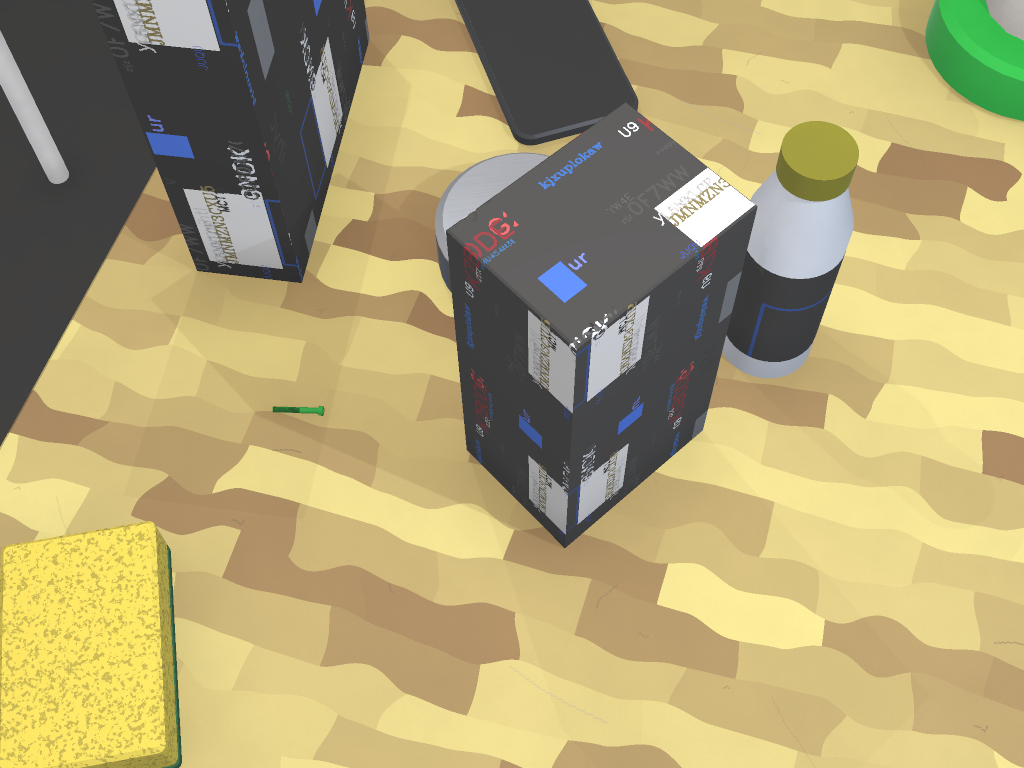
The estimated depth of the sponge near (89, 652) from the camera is 20.2 inches.
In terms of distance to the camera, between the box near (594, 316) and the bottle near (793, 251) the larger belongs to the bottle.
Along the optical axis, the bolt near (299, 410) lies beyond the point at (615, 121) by 5.1 inches.
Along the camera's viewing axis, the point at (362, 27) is 27.6 inches out.
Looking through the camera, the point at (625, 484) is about 22.2 inches away.
